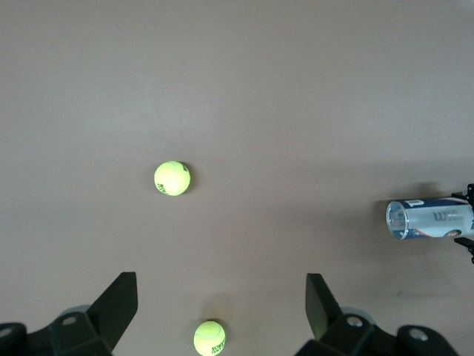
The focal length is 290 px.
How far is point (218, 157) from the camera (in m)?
0.59
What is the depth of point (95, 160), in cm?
59.8
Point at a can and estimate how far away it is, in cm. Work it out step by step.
Location: (443, 216)
Edges: (429, 200), (431, 237)
Size in the image = √((431 - 429)² + (237 - 200)²) = 37 px
Real size ≈ 7.0 cm
Distance = focal length · real size / size in the image = 290 · 7.0 / 37 = 54.9 cm
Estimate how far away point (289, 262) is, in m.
0.62
